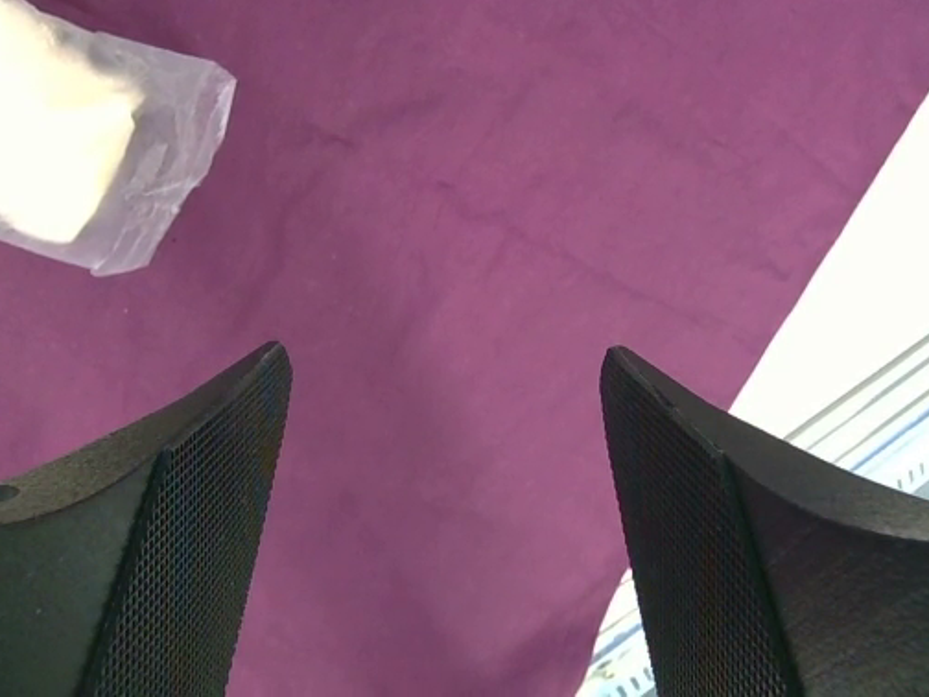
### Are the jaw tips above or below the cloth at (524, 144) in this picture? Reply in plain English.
In the picture, the jaw tips are below the cloth at (524, 144).

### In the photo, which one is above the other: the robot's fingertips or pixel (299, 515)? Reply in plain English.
In the photo, the robot's fingertips are above pixel (299, 515).

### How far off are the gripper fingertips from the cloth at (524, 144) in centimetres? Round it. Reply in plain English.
That's about 20 centimeters.

